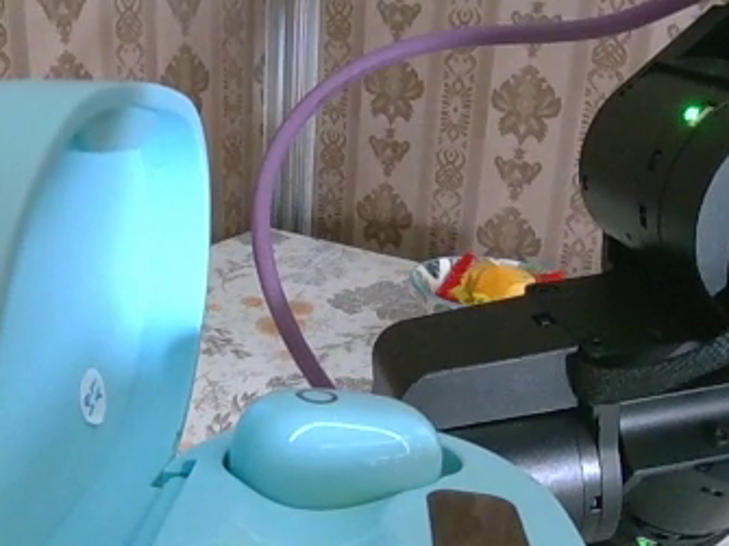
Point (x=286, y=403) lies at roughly 8.3 centimetres from the camera.
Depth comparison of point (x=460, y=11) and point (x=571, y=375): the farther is point (x=460, y=11).
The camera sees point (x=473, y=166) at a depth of 85.3 centimetres.
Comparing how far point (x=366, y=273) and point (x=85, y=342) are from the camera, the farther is point (x=366, y=273).
